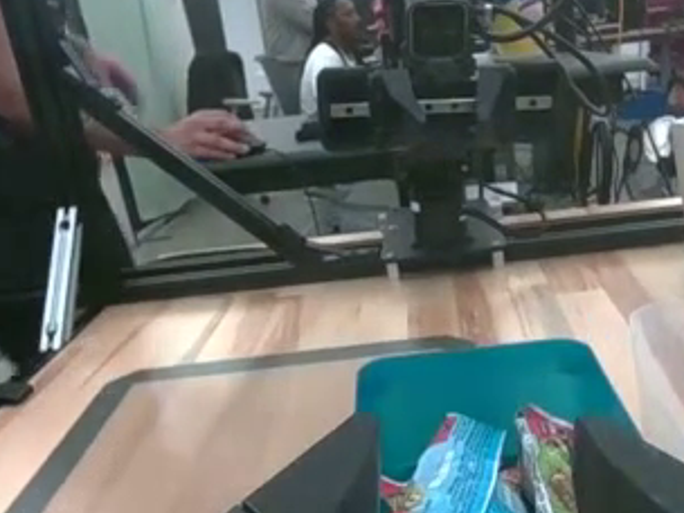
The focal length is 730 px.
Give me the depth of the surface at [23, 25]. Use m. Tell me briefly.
Somewhere near 0.730 m.
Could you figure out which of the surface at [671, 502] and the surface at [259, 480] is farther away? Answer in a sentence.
The surface at [259, 480] sits farther back.
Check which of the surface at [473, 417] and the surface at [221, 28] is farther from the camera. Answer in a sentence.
That's the surface at [221, 28].
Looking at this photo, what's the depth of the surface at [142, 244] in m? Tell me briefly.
Somewhere near 0.951 m.
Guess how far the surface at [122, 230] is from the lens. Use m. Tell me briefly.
Looks like 0.816 m.
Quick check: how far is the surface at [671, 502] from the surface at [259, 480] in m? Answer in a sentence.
It comes to 0.385 m.
